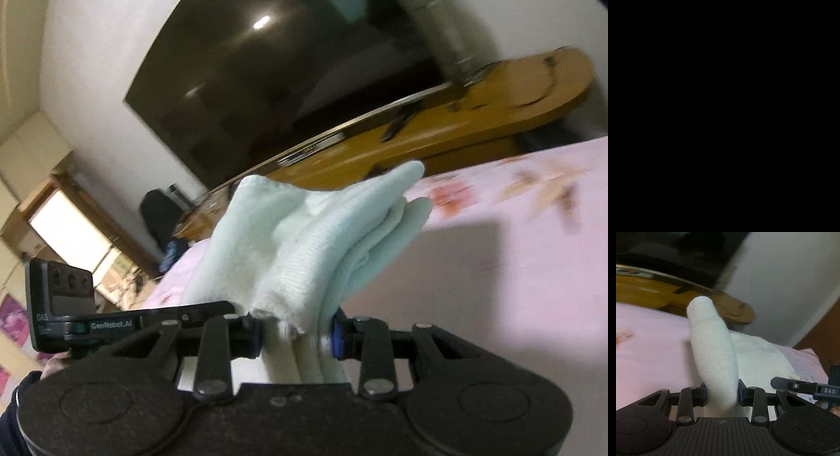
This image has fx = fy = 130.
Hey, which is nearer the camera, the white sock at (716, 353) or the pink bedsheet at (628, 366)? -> That's the white sock.
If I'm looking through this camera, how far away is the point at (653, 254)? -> Roughly 509 millimeters from the viewpoint.
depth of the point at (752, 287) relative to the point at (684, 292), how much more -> The point at (752, 287) is 389 millimeters farther back.
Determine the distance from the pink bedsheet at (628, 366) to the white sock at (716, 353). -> The distance is about 213 millimeters.
